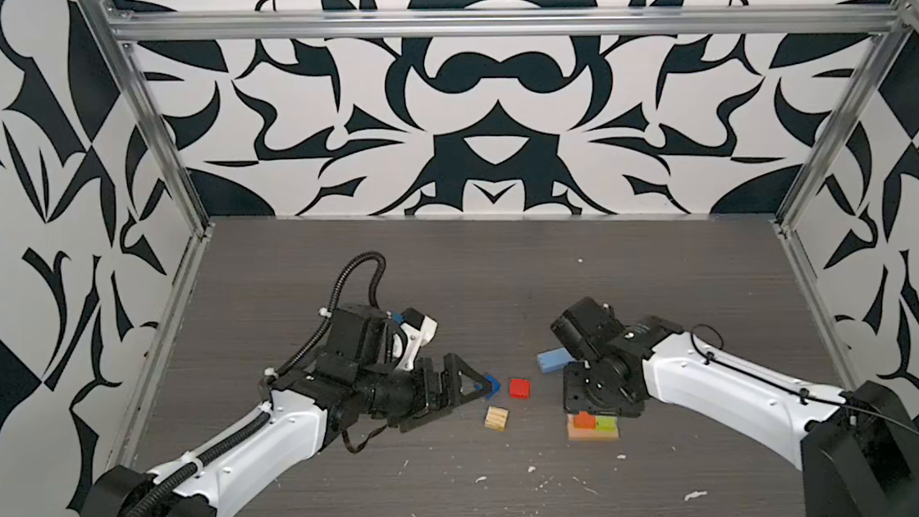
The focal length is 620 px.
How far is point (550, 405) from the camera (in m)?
0.967
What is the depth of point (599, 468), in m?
0.915
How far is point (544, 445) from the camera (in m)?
0.935
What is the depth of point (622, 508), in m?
0.878
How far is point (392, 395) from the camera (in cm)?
74.1
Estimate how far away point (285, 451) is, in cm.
57.6
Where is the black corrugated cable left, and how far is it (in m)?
(257, 415), 0.571 m
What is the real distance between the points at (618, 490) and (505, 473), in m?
0.164
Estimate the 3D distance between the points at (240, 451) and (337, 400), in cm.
13.2
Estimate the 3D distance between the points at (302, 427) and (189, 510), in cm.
15.7
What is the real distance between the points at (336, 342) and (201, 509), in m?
0.269
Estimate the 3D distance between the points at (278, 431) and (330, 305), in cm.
17.3
